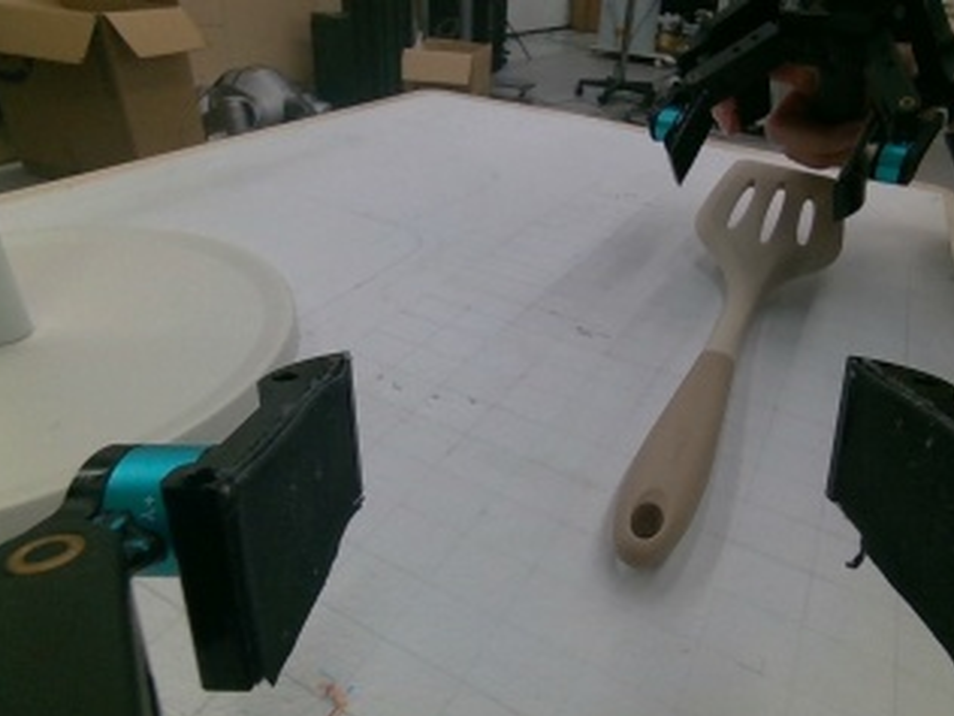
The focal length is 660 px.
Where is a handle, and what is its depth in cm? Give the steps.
Position in the image: (665, 475)
Edge pixels: (644, 445), (708, 472)
Size in the image = sqrt((708 - 644)^2 + (472 - 445)^2) = 69 px
Real size: about 2.1 cm
Distance from the camera = focal length * real size / size in the image = 660 * 2.1 / 69 = 20.1 cm
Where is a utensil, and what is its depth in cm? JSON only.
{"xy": [774, 240], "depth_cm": 34.6}
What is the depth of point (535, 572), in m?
0.181
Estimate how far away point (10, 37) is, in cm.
177.0
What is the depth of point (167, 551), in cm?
7.4
